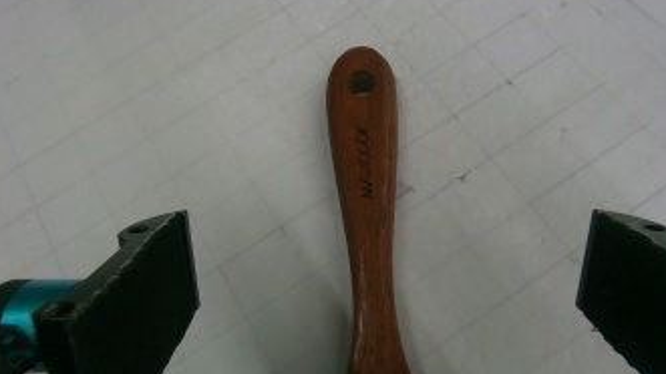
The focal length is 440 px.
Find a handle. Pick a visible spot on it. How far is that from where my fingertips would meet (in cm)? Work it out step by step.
Where the fingertips would meet: pixel (374, 237), depth ≈ 11.2 cm
Handle: pixel (363, 87), depth ≈ 14.8 cm
Forward = object depth − fingertip depth = 14.8 − 11.2 = 3.6 cm
Right of the fingertips ≈ -0.1 cm
Down from the fingertips ≈ -4.9 cm
Straight-line distance = √(forward² + right² + down²) = √(3.6² + (-0.1)² + (-4.9)²) = 6.1 cm
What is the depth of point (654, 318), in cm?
7.2
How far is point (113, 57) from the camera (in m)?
0.177
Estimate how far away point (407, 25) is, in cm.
16.6
